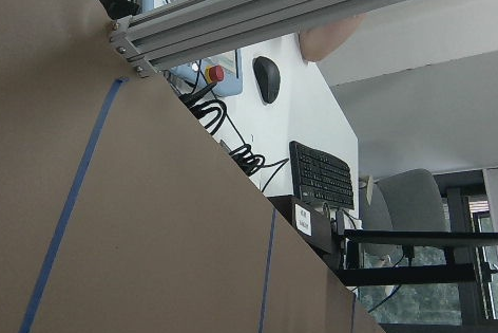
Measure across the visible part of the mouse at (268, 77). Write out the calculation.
True size ≈ 10.2 cm
Endpoints: (262, 57), (275, 99)
Size in the image = sqrt((275 - 262)^2 + (99 - 57)^2) = 44 px
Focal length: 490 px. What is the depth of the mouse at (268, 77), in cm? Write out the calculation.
Distance = focal length * true size / size in the image = 490 * 10.2 / 44 = 113.6 cm
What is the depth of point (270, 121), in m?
1.119
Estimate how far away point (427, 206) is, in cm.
239.3
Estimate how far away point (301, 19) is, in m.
0.445
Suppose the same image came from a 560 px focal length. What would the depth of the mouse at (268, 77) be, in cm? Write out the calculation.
Distance = focal length * true size / size in the image = 560 * 10.2 / 44 = 129.8 cm
